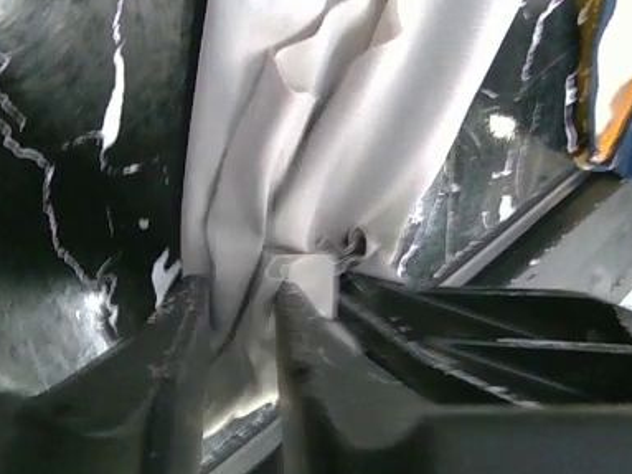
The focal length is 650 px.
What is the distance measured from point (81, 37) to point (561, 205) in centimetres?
25.9

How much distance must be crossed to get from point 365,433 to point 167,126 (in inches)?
3.87

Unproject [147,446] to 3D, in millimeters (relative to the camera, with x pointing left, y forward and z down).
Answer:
(12, 45, 15)

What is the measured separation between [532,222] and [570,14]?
0.11 meters

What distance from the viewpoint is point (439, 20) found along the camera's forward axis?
15.9cm

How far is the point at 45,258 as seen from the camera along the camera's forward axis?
0.405 ft

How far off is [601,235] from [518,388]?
223 mm

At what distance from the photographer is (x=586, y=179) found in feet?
1.05

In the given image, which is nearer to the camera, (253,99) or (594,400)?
(253,99)

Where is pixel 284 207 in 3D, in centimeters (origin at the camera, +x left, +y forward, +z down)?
(0.8, 15.1, -0.7)

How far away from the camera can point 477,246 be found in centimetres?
25.4

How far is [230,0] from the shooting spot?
119 mm

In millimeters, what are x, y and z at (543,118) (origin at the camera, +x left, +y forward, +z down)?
(-82, 239, -43)

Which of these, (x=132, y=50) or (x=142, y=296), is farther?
(x=142, y=296)

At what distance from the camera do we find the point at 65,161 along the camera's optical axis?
11.6cm

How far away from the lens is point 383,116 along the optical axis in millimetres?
164

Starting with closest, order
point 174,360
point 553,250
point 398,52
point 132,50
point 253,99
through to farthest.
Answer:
point 174,360 < point 132,50 < point 253,99 < point 398,52 < point 553,250

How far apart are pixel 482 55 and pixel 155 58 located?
88 mm

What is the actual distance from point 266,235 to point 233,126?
0.03 metres

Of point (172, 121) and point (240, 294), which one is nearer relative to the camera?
point (172, 121)

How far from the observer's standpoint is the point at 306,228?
156 millimetres

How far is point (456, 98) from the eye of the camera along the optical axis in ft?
0.56

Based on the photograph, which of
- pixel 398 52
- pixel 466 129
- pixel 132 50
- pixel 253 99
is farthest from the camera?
pixel 466 129
